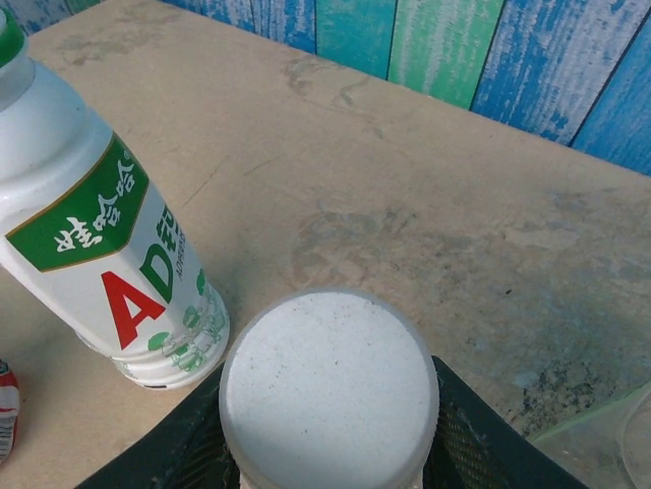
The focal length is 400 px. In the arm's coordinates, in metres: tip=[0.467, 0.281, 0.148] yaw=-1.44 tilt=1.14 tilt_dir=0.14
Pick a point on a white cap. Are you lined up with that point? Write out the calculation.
White cap: pixel (328, 391)
Going straight down, the gripper lands at: (331, 378)
Gap right in the image ~ 0.001 m
Gap up in the image ~ -0.011 m
Image right, in the arm's axes = (cos(yaw), sin(yaw)) = (cos(-1.44), sin(-1.44)) = (0.130, -0.991)
Image up, in the arm's axes = (-sin(yaw), cos(yaw)) = (0.991, 0.130)
Move = gap right * image right + gap up * image up = 0.001 * (0.130, -0.991) + (-0.011) * (0.991, 0.130) = (-0.011, -0.002) m
New position = tip + move = (0.467, 0.281) + (-0.011, -0.002) = (0.456, 0.279) m
Length of the move = sqrt((-0.011)**2 + (-0.002)**2) = 0.011 m
Lined up (within 0.02 m)? 0.011 < 0.02, so yes
